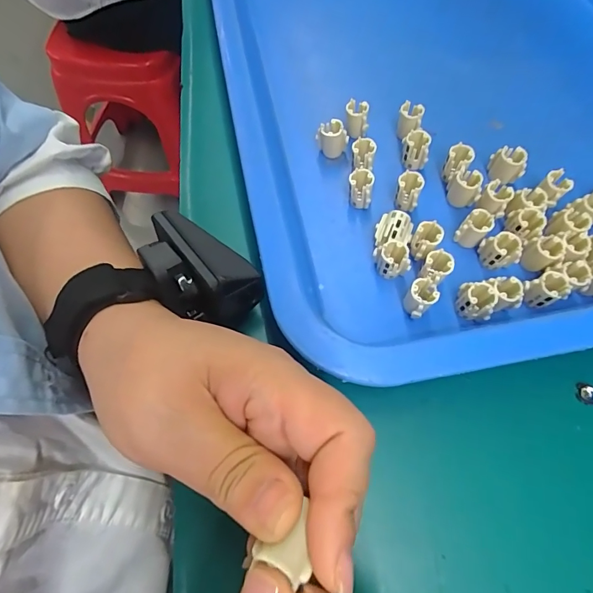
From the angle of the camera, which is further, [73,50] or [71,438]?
[73,50]

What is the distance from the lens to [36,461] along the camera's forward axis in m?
0.189

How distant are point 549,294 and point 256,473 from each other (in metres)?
0.168

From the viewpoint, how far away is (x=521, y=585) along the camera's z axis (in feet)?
0.596

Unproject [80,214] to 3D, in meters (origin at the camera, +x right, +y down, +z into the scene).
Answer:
(-0.139, -0.054, 0.264)

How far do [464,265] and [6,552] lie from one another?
0.251 metres

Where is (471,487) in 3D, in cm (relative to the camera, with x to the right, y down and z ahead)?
(7.8, 8.4, 19.5)

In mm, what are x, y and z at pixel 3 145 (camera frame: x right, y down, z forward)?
(-170, -89, 234)

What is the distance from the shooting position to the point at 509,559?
0.185 meters

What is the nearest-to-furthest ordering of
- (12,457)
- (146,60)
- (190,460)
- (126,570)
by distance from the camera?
(190,460) → (12,457) → (126,570) → (146,60)

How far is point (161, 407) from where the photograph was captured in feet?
0.443

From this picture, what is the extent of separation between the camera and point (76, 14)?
0.704 m

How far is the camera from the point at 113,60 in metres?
0.800

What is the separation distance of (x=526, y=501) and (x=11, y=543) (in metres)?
0.217

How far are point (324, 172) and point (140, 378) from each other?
0.181 metres

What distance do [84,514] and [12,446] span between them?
3.02 inches

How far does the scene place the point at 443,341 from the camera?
18.3 cm

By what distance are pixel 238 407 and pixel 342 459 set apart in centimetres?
3.8

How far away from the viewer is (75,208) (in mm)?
262

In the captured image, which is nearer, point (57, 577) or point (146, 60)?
point (57, 577)

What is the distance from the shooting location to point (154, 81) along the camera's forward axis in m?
0.828

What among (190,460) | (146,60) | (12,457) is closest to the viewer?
(190,460)
